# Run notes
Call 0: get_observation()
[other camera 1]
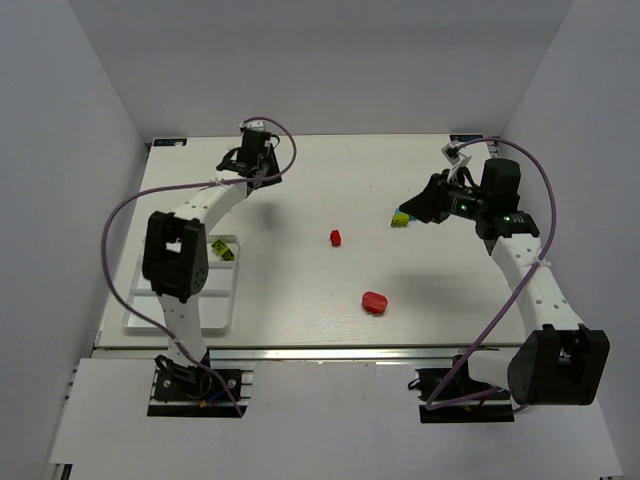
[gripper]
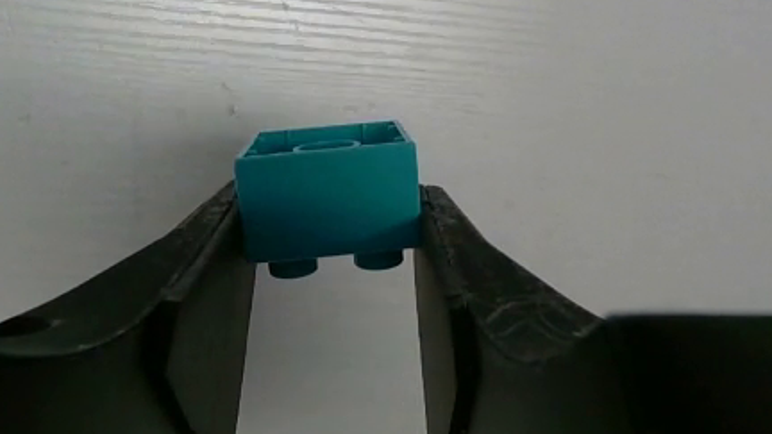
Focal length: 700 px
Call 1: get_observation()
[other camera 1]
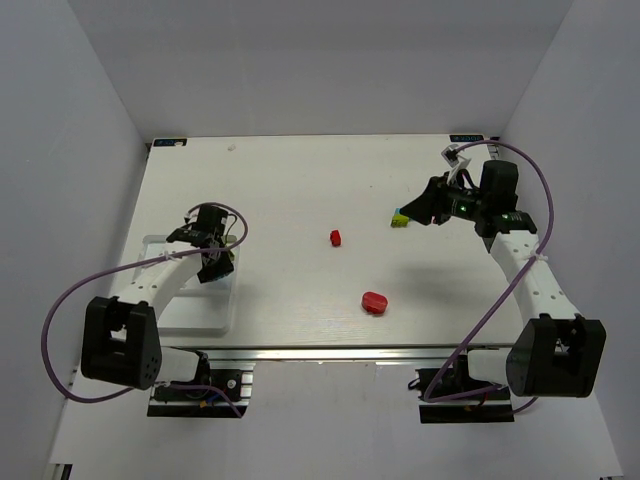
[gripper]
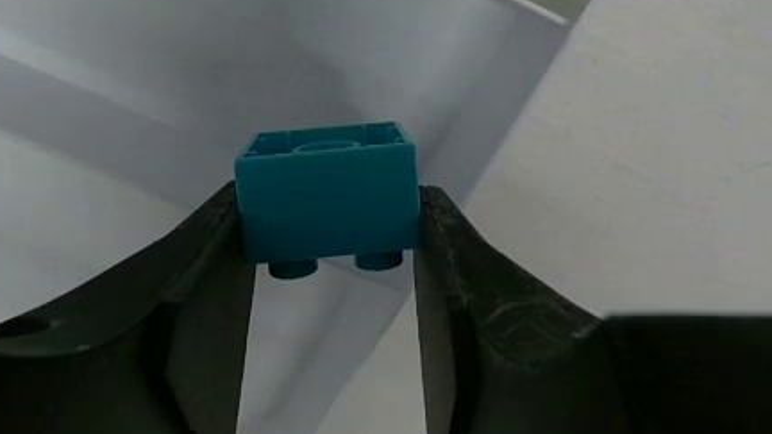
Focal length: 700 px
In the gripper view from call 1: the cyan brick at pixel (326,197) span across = 3.3 centimeters
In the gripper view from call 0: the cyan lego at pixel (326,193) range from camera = 12.5 centimeters
